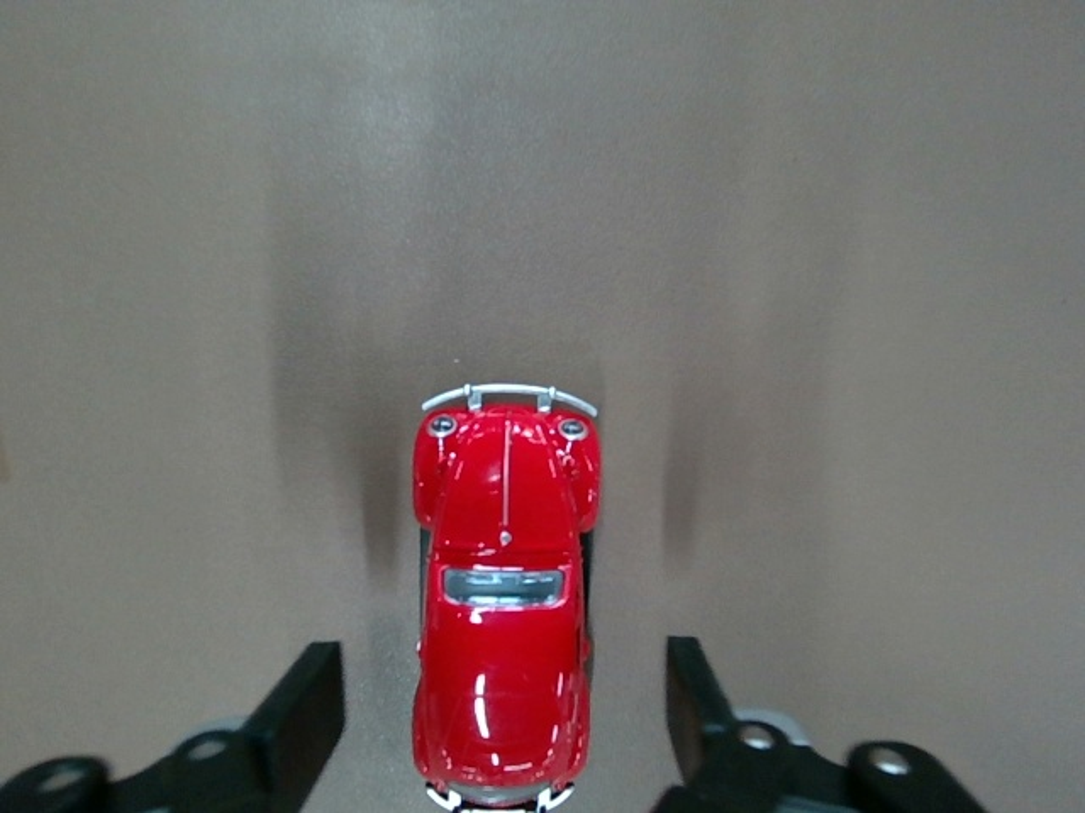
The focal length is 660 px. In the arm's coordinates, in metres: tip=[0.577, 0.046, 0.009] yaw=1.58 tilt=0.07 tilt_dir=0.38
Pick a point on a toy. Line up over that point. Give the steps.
Toy: at (506, 575)
Going straight down, the gripper lands at: (506, 662)
Offset right in the picture ≈ 0.001 m
Offset up in the picture ≈ 0.029 m
Picture right, in the arm's axes = (cos(yaw), sin(yaw)) = (cos(1.58), sin(1.58)) = (-0.009, 1.000)
Picture up, in the arm's axes = (-sin(yaw), cos(yaw)) = (-1.000, -0.009)
Move = offset right * picture right + offset up * picture up = 0.001 * (-0.009, 1.000) + 0.029 * (-1.000, -0.009) = (-0.029, 0.001) m
Target = tip + move = (0.577, 0.046) + (-0.029, 0.001) = (0.548, 0.047) m
Distance to move = sqrt((-0.029)^2 + 0.001^2) = 0.029 m
Lined up before the move (within 0.02 m)? 0.029 >= 0.02, so no
